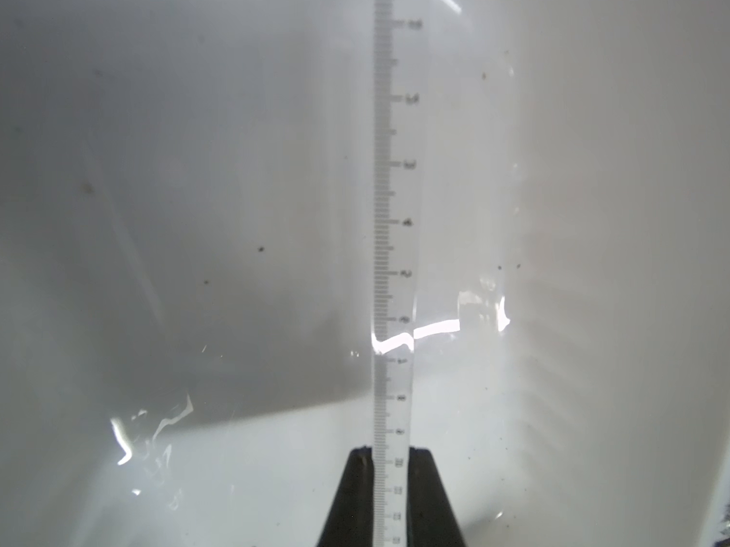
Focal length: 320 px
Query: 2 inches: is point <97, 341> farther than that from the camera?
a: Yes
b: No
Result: a
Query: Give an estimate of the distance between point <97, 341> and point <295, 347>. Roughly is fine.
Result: 2 inches
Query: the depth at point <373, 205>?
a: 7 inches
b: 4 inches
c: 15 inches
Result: b
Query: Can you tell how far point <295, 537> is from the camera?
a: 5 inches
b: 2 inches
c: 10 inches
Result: a
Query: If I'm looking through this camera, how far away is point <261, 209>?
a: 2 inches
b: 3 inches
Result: b
